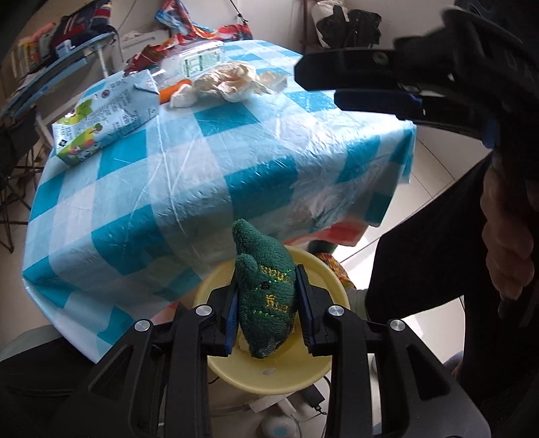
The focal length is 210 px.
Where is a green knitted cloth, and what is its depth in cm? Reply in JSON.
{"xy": [264, 290], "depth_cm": 9.0}
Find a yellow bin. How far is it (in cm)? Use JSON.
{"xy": [270, 374], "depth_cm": 26.4}
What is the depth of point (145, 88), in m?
0.147
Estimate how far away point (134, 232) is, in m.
0.117
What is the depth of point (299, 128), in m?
0.170
